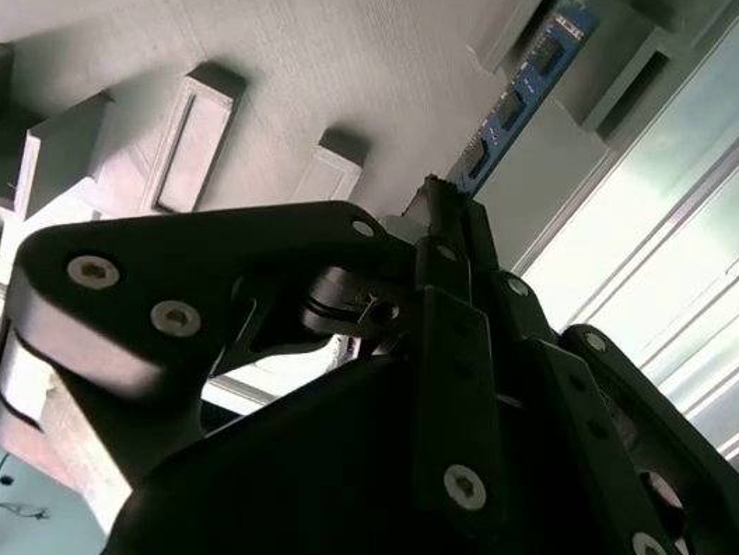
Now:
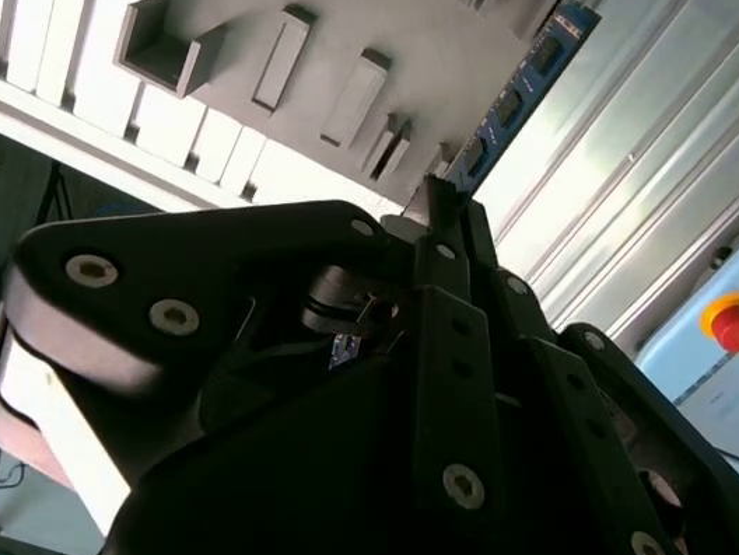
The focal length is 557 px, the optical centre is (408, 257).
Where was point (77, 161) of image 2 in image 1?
out of view
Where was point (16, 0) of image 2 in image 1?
out of view
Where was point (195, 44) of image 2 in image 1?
[32, 138]
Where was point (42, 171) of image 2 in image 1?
hidden
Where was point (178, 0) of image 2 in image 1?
[28, 55]
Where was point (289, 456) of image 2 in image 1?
on the gripper
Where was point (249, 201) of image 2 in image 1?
hidden
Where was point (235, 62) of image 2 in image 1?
[124, 150]
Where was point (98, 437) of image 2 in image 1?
on the gripper
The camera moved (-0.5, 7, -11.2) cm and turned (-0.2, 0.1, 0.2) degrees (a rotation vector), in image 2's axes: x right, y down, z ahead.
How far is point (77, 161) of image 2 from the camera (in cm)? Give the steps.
Same point in image 1: out of view, so can't triangulate
Depth ≈ 35.5 cm
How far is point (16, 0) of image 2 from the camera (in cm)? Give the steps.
Same point in image 1: out of view, so can't triangulate
Depth ≈ 30.8 cm
